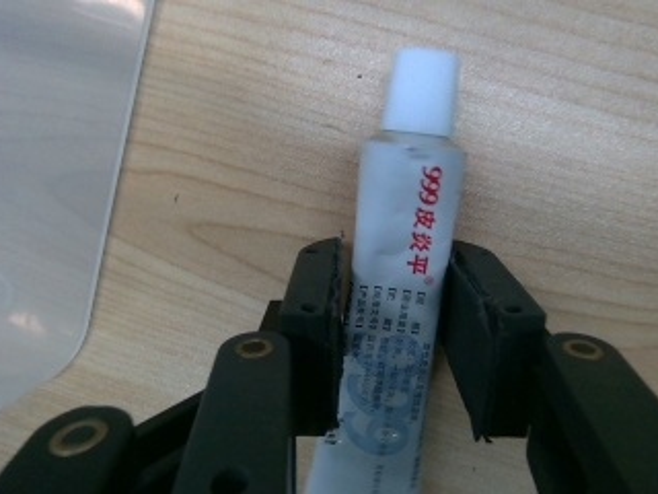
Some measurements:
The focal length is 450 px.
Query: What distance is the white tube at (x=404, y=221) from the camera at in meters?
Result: 0.077 m
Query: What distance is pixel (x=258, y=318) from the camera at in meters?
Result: 0.116 m
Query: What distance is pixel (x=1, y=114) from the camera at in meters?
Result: 0.118 m
